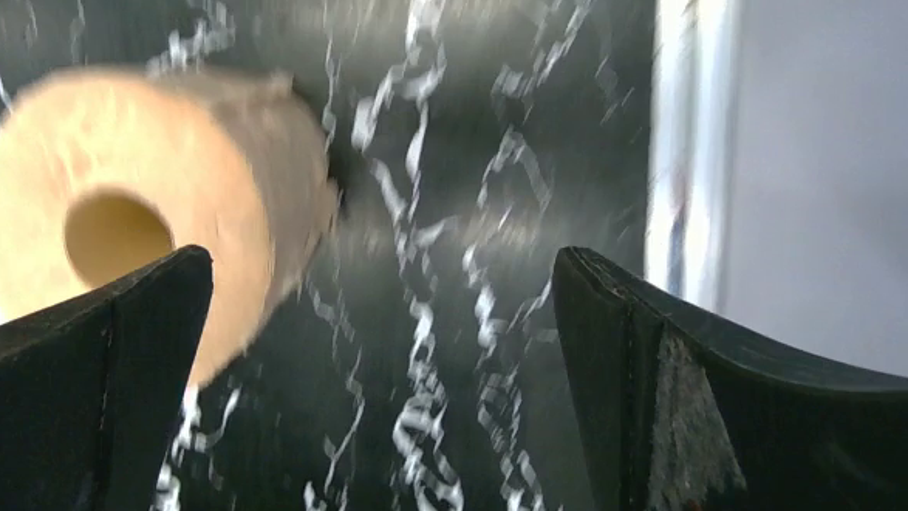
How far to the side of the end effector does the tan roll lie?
left by 92 mm

